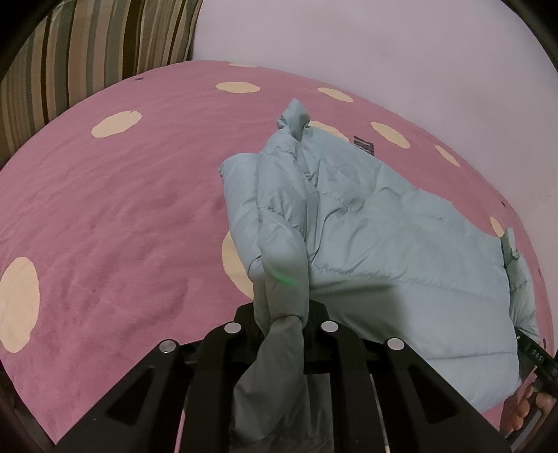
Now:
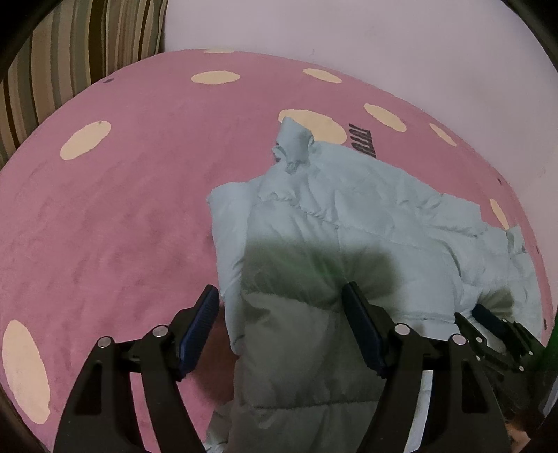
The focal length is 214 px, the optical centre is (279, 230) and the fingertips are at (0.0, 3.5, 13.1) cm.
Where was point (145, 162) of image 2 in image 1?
[167, 145]
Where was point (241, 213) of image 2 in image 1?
[248, 170]
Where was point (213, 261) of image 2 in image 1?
[217, 221]
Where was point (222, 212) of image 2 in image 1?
[232, 172]
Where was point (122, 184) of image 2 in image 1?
[145, 159]
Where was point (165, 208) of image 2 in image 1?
[181, 179]
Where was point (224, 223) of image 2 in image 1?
[234, 178]
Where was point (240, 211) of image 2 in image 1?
[248, 169]
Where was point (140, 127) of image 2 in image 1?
[166, 119]
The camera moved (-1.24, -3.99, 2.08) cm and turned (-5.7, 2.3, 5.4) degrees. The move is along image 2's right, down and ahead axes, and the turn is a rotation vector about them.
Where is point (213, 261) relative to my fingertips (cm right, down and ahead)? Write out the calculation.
Same point in image 1: (217, 221)
Lens distortion: small
Without the rotation = (217, 221) rotated by (5.7, -2.3, -5.4) degrees = (205, 206)
Parallax in y = 206 - 261 = -55 px
Pixels from centre = 206 - 230 = -24 px
Depth = (focal length * move down - pixels from centre * move ahead) / parallax = (214 * (-3.99) - (-24) * 2.08) / (-55) = (-853.86 - (-49.92)) / (-55) = -803.94 / (-55) = 14.6 cm
Right of the camera ≈ -4.7 cm
Down from the camera ≈ 2.2 cm
Offset = (right, down, depth) - fingertips = (-4.7, 2.2, 14.6) - (0.0, 3.5, 13.1) = (-4.7, -1.3, 1.5) cm
Is that point where the fingertips would close? no
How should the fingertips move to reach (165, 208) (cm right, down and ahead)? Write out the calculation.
Same point in image 1: (181, 179)
Lens distortion: noticeable, but triangulation still works here
Without the rotation = (181, 179) rotated by (5.7, -2.3, -5.4) degrees = (162, 165)
Parallax in y = 165 - 208 = -43 px
Pixels from centre = 165 - 230 = -65 px
Depth = (focal length * move down - pixels from centre * move ahead) / parallax = (214 * (-3.99) - (-65) * 2.08) / (-43) = (-853.86 - (-135.2)) / (-43) = -718.66 / (-43) = 16.7 cm
Right of the camera ≈ -10.0 cm
Down from the camera ≈ -1.9 cm
Offset = (right, down, depth) - fingertips = (-10.0, -1.9, 16.7) - (0.0, 3.5, 13.1) = (-10.0, -5.4, 3.6) cm
Is that point where the fingertips would close? no
